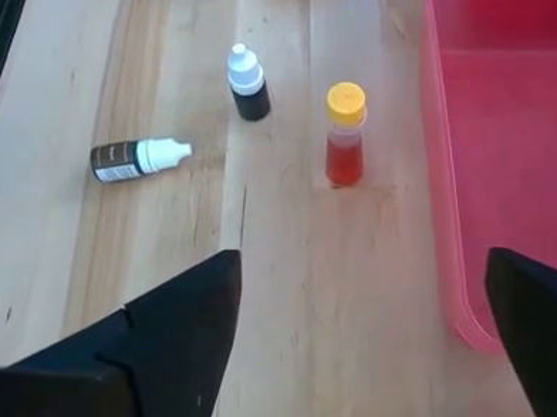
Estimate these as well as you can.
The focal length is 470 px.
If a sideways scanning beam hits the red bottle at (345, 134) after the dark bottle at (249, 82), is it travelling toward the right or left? Right.
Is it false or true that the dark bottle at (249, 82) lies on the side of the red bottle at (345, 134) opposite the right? True.
